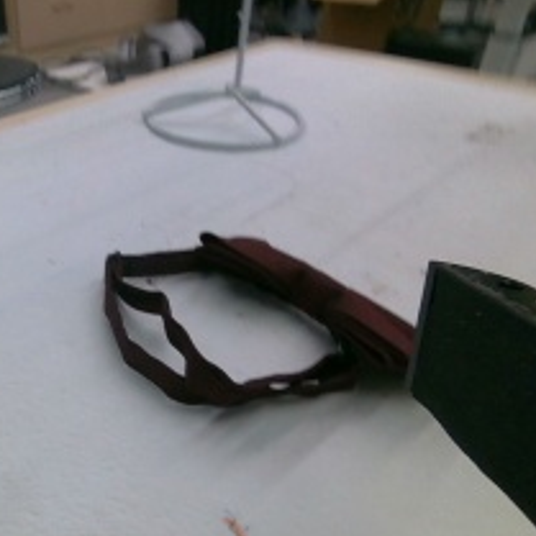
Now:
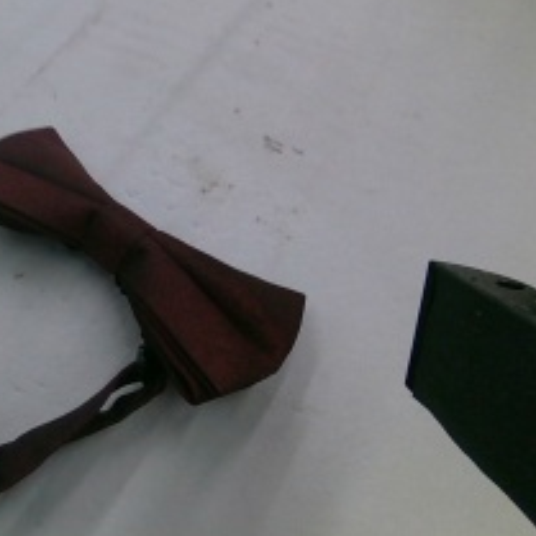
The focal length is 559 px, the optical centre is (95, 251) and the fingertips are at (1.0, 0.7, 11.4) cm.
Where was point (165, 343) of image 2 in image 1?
[358, 344]
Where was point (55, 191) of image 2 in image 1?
[277, 256]
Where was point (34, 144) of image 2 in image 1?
[258, 241]
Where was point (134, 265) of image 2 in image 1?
[336, 299]
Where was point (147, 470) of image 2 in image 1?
[341, 435]
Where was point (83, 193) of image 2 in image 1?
[294, 261]
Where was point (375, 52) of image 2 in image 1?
[505, 236]
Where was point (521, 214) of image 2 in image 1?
out of view
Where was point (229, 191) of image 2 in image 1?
[395, 294]
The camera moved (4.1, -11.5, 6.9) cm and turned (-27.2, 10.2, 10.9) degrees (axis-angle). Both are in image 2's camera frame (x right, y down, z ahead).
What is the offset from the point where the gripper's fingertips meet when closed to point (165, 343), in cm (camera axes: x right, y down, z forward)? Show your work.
Same point in image 1: (358, 344)
Lens distortion: small
Without the rotation = (358, 344) rotated by (27.2, -10.2, -10.9) degrees = (241, 33)
Parallax in y = 33 - 343 = -310 px
Pixels from centre = 33 - 251 = -218 px
Depth = (focal length * move down - pixels from centre * move ahead) / parallax = (559 * (-11.5) - (-218) * 6.9) / (-310) = (-6428.5 - (-1504.2)) / (-310) = -4924.3 / (-310) = 15.9 cm
Right of the camera = (x - centre x) * depth / focal length = (165 - 95) * 15.9 / 559 = 2.0 cm
Down from the camera = (y - centre y) * depth / focal length = (343 - 251) * 15.9 / 559 = 2.6 cm
From the fingertips = (right, down, depth) - fingertips = (2.0, 2.6, 15.9) - (1.0, 0.7, 11.4) = (1.0, 1.9, 4.5) cm
Between the fingers? no
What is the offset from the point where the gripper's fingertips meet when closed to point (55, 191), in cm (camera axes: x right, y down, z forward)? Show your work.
Same point in image 1: (277, 256)
Lens distortion: small
Without the rotation = (277, 256) rotated by (27.2, -10.2, -10.9) degrees = (157, -53)
Parallax in y = -53 - 191 = -244 px
Pixels from centre = -53 - 251 = -304 px
Depth = (focal length * move down - pixels from centre * move ahead) / parallax = (559 * (-11.5) - (-304) * 6.9) / (-244) = (-6428.5 - (-2097.6)) / (-244) = -4330.9 / (-244) = 17.7 cm
Right of the camera = (x - centre x) * depth / focal length = (55 - 95) * 17.7 / 559 = -1.3 cm
Down from the camera = (y - centre y) * depth / focal length = (191 - 251) * 17.7 / 559 = -1.9 cm
From the fingertips = (right, down, depth) - fingertips = (-1.3, -1.9, 17.7) - (1.0, 0.7, 11.4) = (-2.3, -2.6, 6.3) cm
Between the fingers? no
